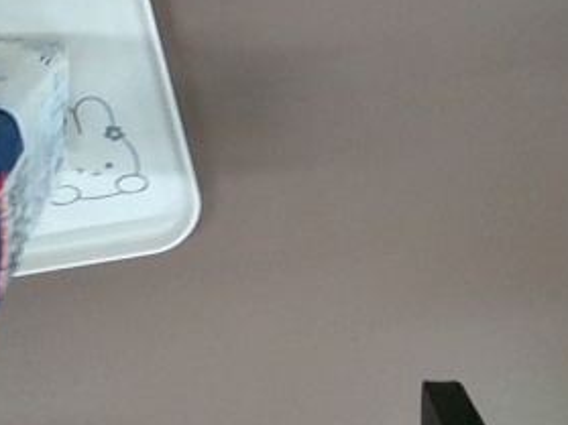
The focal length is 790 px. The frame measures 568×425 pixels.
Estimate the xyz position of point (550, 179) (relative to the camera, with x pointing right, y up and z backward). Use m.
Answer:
(0.152, 0.020, -0.461)

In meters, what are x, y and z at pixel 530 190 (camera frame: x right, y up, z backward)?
(0.142, 0.014, -0.464)

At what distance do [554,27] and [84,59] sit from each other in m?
0.25

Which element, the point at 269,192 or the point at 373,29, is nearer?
the point at 373,29

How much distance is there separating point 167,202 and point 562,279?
0.801 feet

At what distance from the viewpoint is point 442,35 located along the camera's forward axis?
0.41 meters

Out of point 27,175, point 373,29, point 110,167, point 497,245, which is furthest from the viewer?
point 497,245

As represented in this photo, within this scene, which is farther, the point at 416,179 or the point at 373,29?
the point at 416,179

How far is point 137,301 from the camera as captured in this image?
500 mm

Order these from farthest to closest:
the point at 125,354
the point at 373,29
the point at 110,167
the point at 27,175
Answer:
the point at 125,354 → the point at 110,167 → the point at 373,29 → the point at 27,175

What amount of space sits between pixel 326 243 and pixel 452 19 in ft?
0.50

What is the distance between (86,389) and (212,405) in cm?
8.5

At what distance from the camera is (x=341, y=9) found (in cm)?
40.5

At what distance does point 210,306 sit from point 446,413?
37.1 cm

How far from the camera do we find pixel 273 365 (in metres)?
0.53

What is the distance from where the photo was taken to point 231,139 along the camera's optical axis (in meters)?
0.44

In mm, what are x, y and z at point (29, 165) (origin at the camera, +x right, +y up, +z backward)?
(-109, 20, -333)

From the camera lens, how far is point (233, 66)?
420 millimetres

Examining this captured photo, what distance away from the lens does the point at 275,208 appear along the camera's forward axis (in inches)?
18.40

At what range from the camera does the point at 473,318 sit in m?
0.51

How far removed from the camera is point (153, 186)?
45.2 centimetres

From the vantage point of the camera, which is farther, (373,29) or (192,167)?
(192,167)

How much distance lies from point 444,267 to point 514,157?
0.266 ft
